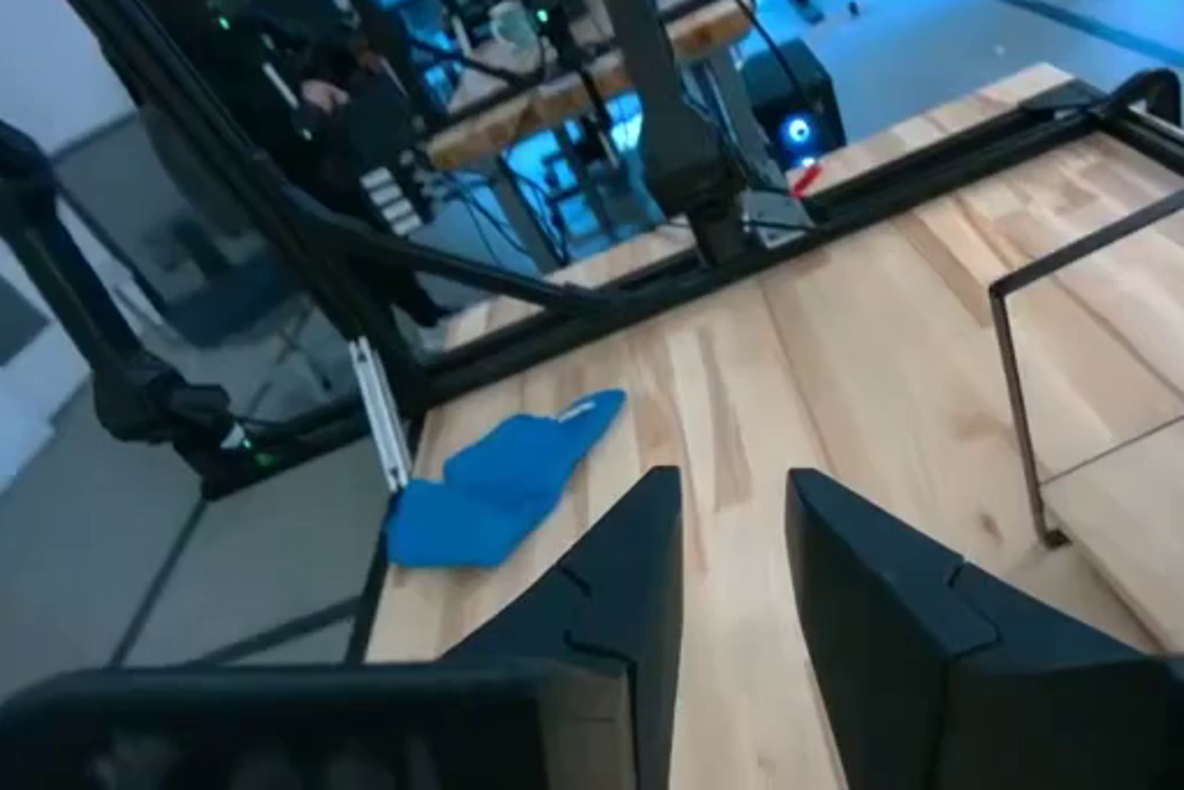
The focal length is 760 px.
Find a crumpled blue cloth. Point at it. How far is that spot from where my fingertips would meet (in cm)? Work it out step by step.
Where the fingertips would meet: at (753, 501), depth ≈ 10.9 cm
Crumpled blue cloth: at (499, 487), depth ≈ 63.4 cm
Ahead = object depth - fingertip depth = 63.4 - 10.9 = 52.5 cm
Right of the fingertips ≈ -16.3 cm
Down from the fingertips ≈ 7.8 cm
Straight-line distance = √(ahead² + right² + down²) = √(52.5² + (-16.3)² + 7.8²) = 55.5 cm
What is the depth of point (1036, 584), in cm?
40.5
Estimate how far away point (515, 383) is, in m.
0.78
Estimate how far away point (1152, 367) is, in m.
0.48
